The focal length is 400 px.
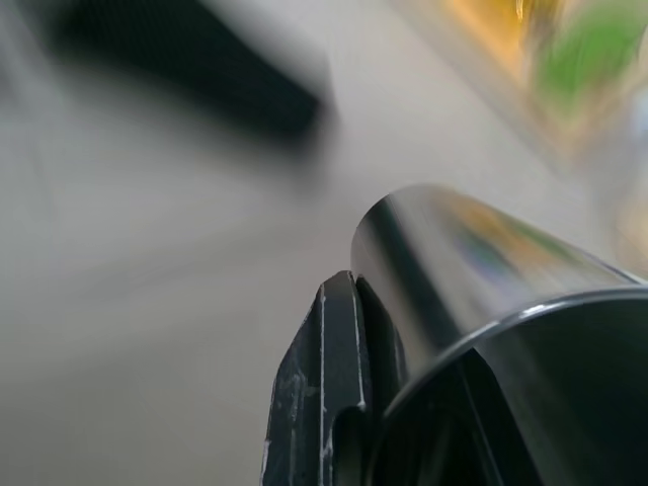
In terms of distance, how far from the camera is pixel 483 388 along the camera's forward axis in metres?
0.062

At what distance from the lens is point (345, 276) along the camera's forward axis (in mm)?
79

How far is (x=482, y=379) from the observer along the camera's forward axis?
6.3cm

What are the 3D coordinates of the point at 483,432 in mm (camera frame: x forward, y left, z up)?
(58, -24, -28)

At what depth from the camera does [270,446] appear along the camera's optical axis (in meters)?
0.058

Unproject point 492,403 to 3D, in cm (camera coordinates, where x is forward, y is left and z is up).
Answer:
(6.0, -2.6, -2.4)

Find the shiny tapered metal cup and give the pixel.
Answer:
(487, 304)

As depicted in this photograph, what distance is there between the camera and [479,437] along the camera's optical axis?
5.8cm

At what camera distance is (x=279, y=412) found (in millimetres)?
61

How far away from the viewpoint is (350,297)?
0.072 meters

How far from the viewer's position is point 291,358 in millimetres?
67
